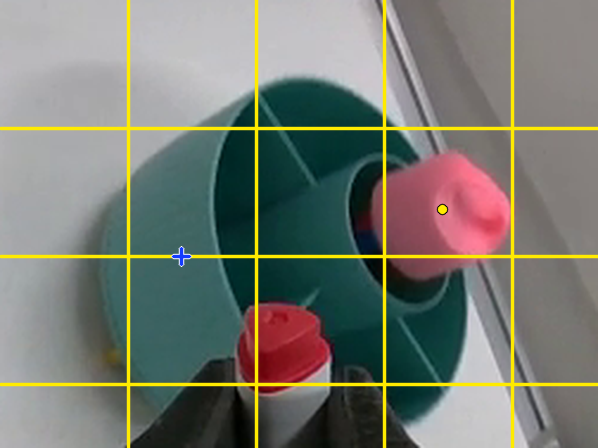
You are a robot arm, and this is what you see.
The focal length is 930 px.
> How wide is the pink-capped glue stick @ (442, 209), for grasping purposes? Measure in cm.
4.8
